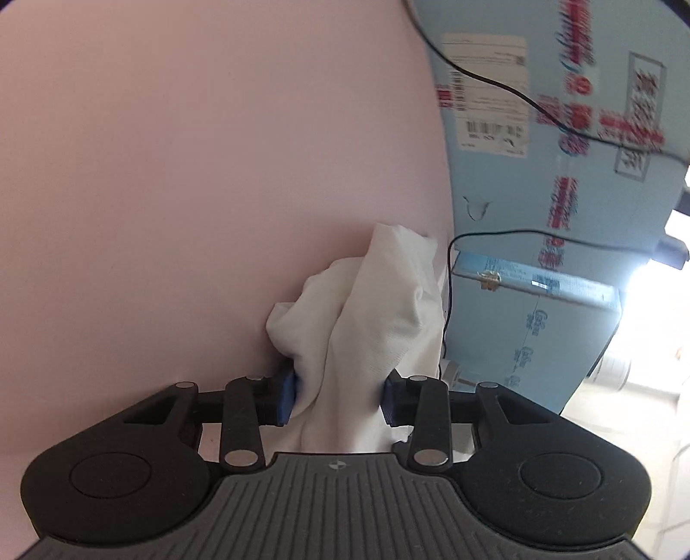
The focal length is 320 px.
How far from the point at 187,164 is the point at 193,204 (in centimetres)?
1.2

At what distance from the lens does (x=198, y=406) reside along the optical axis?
0.273 feet

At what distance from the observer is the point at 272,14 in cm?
8.4

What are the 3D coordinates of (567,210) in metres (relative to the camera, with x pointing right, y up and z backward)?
(0.252, 0.084, -0.275)

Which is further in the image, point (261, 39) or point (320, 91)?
point (320, 91)

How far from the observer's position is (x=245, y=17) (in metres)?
0.076

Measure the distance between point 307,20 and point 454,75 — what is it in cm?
18.3

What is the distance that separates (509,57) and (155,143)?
26.6cm

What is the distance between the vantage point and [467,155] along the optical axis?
290 millimetres

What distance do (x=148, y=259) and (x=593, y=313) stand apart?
1.650ft

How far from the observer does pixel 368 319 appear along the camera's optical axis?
12.9cm

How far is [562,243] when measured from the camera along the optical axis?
12.33 inches

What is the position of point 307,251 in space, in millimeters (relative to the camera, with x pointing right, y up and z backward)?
(-12, 15, -134)

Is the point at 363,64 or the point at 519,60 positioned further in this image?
the point at 519,60

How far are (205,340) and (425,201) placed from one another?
0.226m

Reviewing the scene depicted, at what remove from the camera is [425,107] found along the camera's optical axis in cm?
22.9

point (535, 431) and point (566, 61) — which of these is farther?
point (566, 61)

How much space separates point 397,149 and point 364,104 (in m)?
0.052

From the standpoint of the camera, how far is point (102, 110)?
0.052m

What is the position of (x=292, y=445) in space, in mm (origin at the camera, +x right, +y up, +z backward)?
(-20, -72, -134)

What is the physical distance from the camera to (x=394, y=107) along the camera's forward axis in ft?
0.598

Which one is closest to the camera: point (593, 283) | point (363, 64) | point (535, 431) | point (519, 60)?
point (535, 431)

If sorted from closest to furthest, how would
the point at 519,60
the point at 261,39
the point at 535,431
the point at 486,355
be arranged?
the point at 535,431 < the point at 261,39 < the point at 519,60 < the point at 486,355
